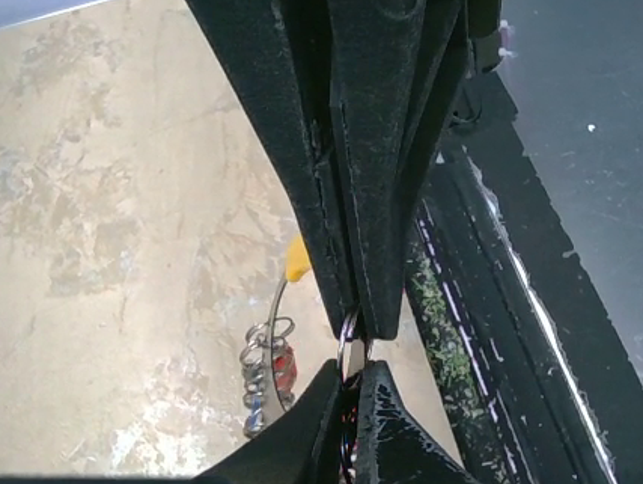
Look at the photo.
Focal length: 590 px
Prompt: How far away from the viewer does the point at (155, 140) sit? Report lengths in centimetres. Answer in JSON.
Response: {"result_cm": 60.9}

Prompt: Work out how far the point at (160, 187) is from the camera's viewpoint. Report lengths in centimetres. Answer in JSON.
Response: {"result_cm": 57.8}

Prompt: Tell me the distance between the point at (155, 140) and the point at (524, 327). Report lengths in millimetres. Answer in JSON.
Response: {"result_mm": 399}

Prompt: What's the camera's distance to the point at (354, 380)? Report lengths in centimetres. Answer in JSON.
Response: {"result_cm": 13.3}

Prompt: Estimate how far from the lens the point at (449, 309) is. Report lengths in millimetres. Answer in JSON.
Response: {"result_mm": 461}

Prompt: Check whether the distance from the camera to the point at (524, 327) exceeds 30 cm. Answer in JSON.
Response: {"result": true}

